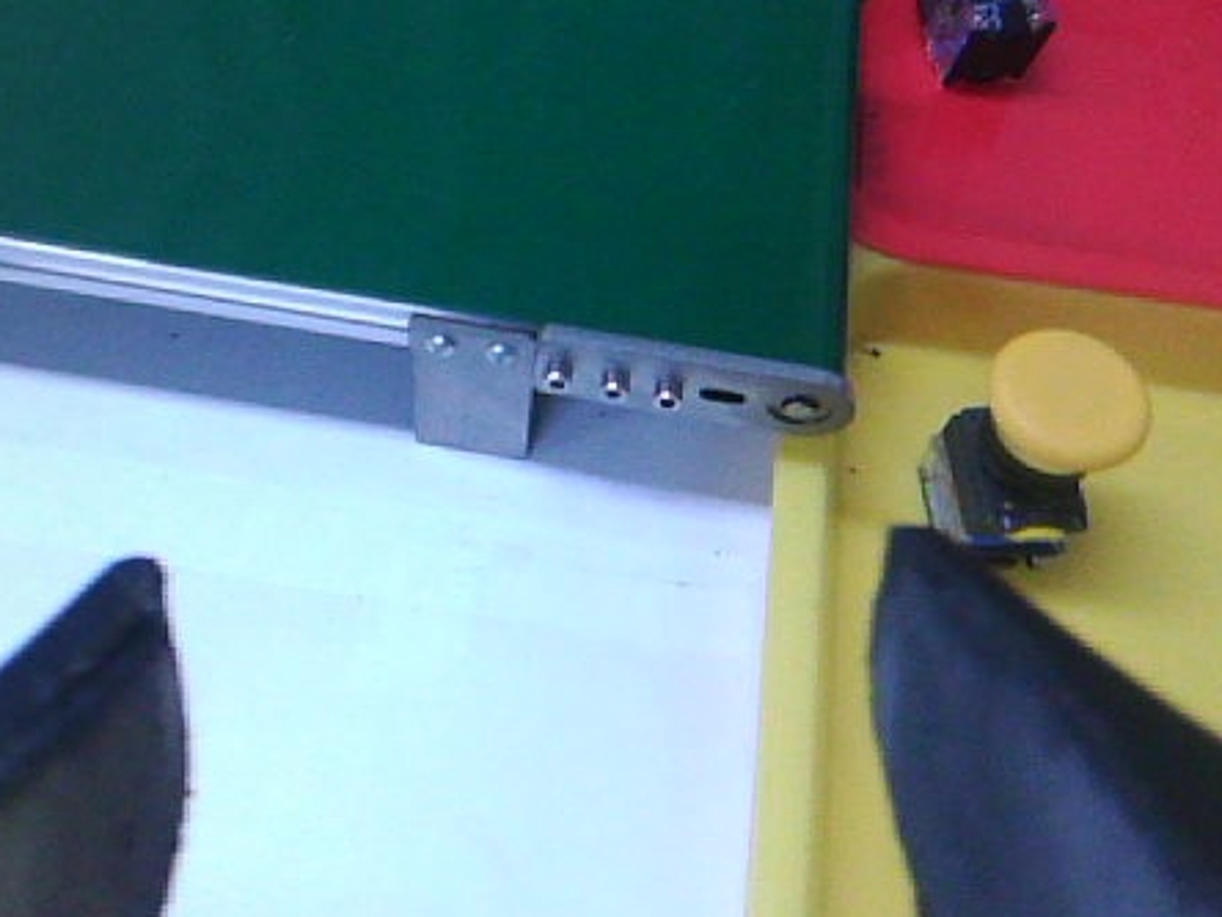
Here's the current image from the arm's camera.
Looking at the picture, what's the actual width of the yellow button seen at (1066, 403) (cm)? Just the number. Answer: 3.5
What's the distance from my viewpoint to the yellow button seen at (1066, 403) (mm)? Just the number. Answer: 324
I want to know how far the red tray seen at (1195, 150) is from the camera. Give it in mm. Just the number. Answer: 464
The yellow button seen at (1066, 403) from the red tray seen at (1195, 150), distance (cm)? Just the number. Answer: 18.7
